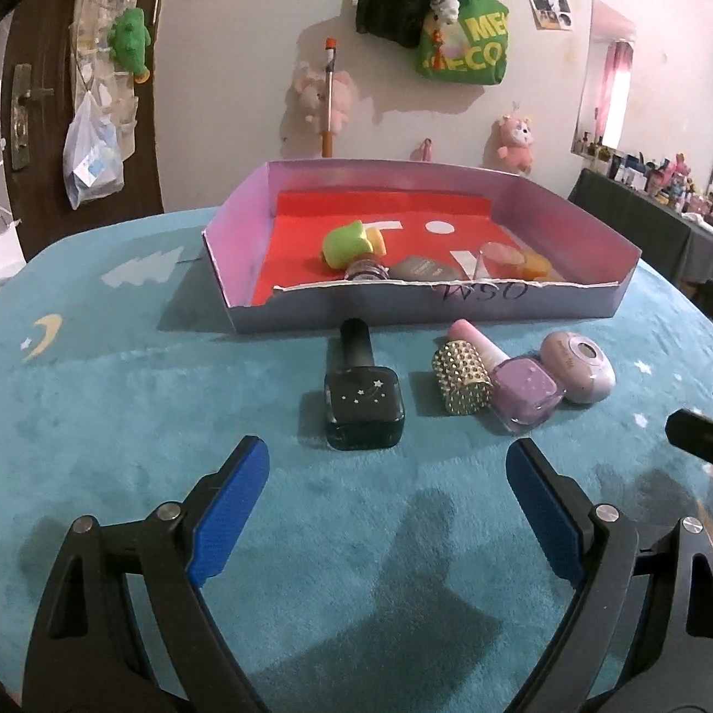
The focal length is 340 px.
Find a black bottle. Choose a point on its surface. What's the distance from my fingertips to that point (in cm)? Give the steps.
Where the fingertips would meet: pixel (384, 438), depth: about 13.1 cm
Black bottle: pixel (362, 394), depth: about 14.6 cm
Ahead = object depth - fingertip depth = 14.6 - 13.1 = 1.5 cm
Right of the fingertips: about -1.0 cm
Down from the fingertips: about -1.5 cm
Distance = sqrt(ahead^2 + right^2 + down^2) = sqrt(1.5^2 + (-1.0)^2 + (-1.5)^2) = 2.3 cm
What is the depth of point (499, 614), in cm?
9.2
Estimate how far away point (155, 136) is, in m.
0.883
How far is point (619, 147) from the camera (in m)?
1.144
